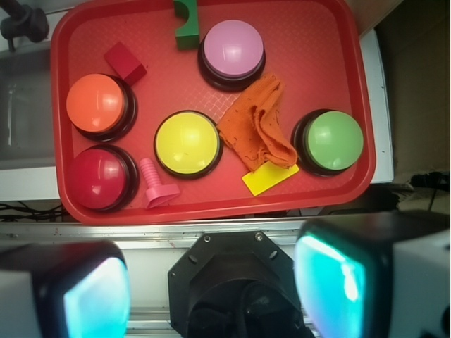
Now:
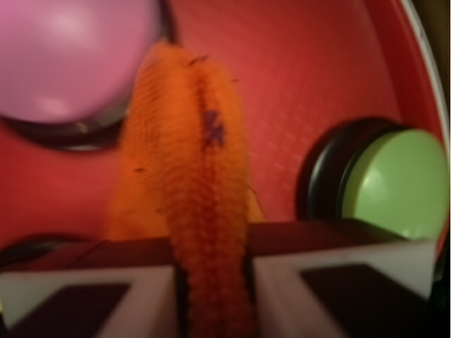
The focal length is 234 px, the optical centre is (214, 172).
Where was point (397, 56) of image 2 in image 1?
[355, 92]
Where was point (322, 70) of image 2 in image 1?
[319, 90]
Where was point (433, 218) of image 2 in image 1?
[349, 150]
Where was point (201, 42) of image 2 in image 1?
[276, 70]
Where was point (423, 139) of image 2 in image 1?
[348, 118]
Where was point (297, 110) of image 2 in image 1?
[304, 101]
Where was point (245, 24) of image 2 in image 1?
[293, 68]
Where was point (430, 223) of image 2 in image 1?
[347, 151]
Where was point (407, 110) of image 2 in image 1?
[356, 115]
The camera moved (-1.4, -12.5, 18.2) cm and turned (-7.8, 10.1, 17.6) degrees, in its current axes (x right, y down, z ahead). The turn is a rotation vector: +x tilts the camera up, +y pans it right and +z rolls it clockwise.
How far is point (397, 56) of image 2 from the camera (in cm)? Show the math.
In image 1: (355, 92)
Lens distortion: too large to triangulate
Depth by eye ≈ 11.9 cm
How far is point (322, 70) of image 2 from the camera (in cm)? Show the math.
In image 1: (319, 90)
Lens distortion: small
Corrected for the turn = (319, 90) rotated by (7.8, -10.1, -17.6) degrees = (244, 35)
Parallax in x = 244 - 322 = -78 px
Pixels from centre = 244 - 214 = 30 px
Depth = (focal length × move right - pixels from centre × move ahead) / parallax = (234 × (-1.4) - 30 × 18.2) / (-78) = (-327.6 - 546) / (-78) = -873.6 / (-78) = 11.2 cm
